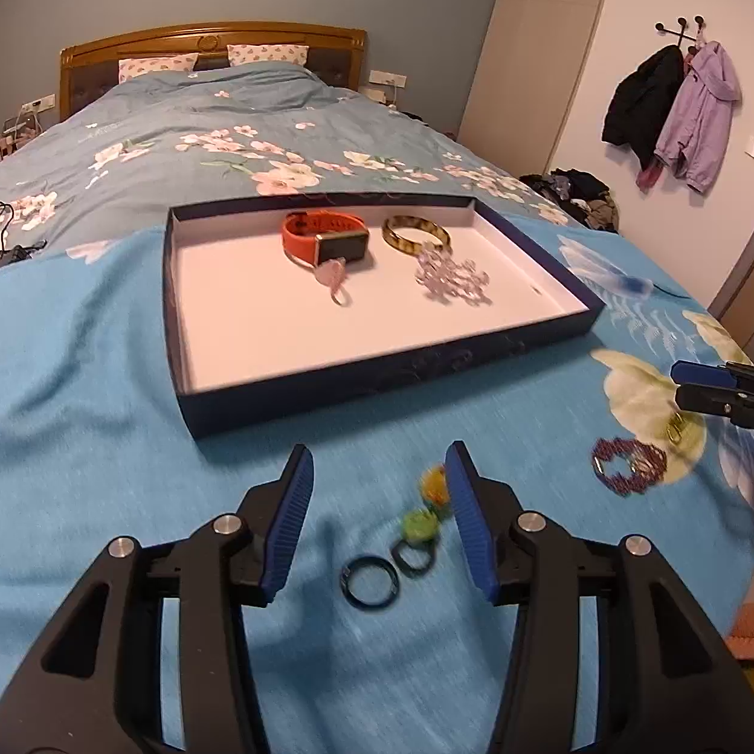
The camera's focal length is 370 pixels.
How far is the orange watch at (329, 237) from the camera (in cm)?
26.4
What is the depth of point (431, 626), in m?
0.113
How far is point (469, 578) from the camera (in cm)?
13.0
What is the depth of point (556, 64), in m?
1.427
